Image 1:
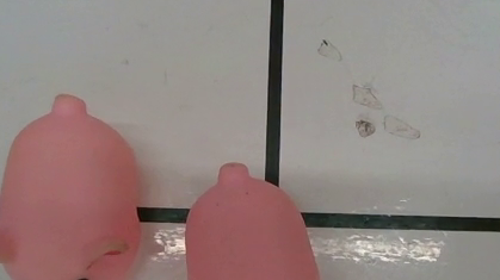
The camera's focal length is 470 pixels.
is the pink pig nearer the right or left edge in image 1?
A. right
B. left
B
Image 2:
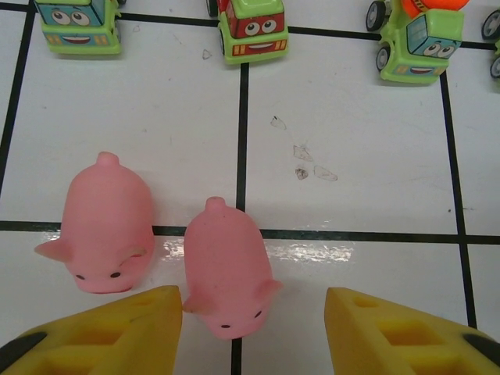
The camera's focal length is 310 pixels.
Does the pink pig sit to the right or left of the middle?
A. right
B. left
B
